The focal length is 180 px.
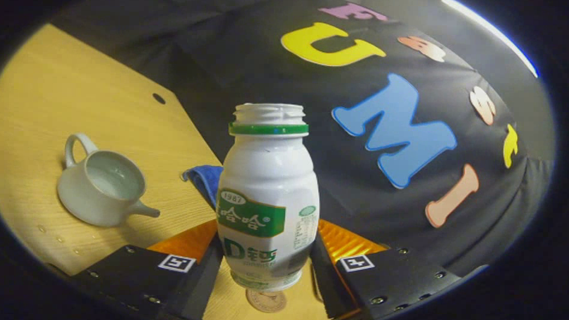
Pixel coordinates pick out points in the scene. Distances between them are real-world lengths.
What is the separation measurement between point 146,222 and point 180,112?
456 mm

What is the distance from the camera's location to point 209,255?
0.273 feet

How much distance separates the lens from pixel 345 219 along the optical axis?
18.89 inches

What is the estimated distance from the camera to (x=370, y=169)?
49.1cm

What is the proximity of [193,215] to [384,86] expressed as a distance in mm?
685

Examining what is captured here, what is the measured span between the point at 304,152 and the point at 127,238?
192mm

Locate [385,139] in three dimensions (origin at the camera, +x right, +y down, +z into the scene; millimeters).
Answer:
(320, -69, 492)

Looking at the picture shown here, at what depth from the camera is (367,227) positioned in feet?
1.555

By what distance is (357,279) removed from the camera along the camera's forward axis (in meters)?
0.058

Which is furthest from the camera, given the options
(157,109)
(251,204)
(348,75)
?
(348,75)

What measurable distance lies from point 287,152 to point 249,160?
1.9 cm

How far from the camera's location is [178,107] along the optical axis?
1.674 ft

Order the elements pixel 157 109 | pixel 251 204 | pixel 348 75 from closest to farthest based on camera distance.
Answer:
pixel 251 204 < pixel 157 109 < pixel 348 75

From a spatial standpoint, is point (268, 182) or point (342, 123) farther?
point (342, 123)

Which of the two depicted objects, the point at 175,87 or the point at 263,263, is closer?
the point at 263,263

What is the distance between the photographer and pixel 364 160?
1.617 ft

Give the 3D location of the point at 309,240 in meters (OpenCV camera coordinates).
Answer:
(0.018, 0.059, 0.106)

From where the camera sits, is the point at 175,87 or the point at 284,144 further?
the point at 175,87

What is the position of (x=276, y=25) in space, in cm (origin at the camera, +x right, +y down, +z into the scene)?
(0.2, -54.7, 46.8)

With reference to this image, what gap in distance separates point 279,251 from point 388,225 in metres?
0.544

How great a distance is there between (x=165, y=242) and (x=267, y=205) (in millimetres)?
74

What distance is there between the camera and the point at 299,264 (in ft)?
0.360

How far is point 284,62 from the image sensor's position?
0.510 m
